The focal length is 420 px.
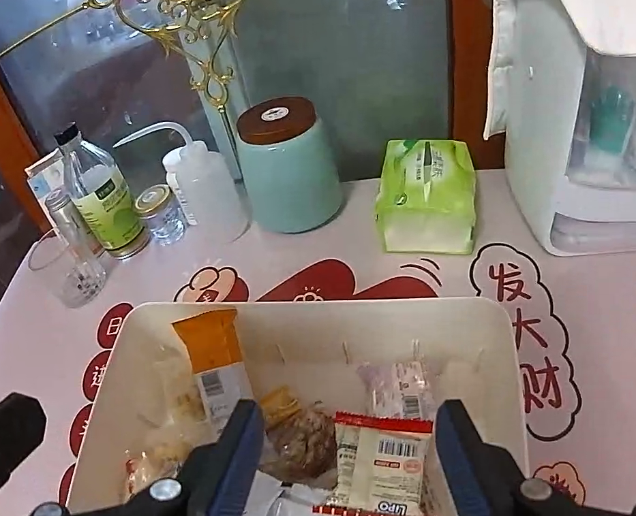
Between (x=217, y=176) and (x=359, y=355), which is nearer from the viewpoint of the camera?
(x=359, y=355)

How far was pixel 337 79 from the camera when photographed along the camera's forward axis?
0.487 metres

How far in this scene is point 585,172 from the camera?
0.316m

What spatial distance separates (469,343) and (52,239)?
0.670 meters

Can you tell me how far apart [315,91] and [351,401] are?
37.1cm

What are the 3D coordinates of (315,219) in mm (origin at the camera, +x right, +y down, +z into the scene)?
(-3, -45, 484)

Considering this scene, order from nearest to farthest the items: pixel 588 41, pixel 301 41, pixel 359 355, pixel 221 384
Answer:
pixel 588 41 → pixel 221 384 → pixel 359 355 → pixel 301 41

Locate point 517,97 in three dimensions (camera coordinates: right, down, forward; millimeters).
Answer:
(201, -172, 373)

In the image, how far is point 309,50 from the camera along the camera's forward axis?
1.503 ft

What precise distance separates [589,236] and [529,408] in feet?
0.657

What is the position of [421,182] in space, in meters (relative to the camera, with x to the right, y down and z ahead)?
(0.104, -0.078, 0.409)

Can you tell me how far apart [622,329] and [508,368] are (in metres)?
0.184

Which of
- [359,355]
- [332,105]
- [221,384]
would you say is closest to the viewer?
[221,384]

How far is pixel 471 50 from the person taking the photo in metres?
0.428

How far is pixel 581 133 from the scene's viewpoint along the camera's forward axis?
29.3 cm

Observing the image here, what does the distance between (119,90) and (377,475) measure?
1.732 feet

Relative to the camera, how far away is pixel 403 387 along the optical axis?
0.293 m

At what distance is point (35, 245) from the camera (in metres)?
0.631

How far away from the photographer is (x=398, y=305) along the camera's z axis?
11.75 inches

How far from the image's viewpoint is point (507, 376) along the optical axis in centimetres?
25.8

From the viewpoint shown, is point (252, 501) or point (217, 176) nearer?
point (252, 501)

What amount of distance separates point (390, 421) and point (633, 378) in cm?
24.2
